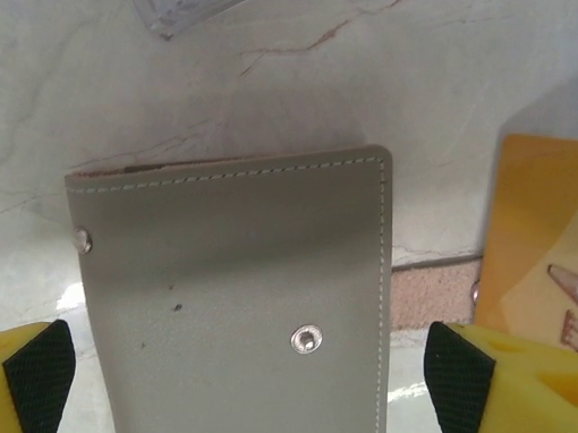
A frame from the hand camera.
Does the card holder at pixel (240, 279) fall outside a 5 cm radius around the gripper's fingertips? Answer: no
Can you tell me if the credit card is right or left of the card holder at pixel (240, 279) in this shot? Answer: right
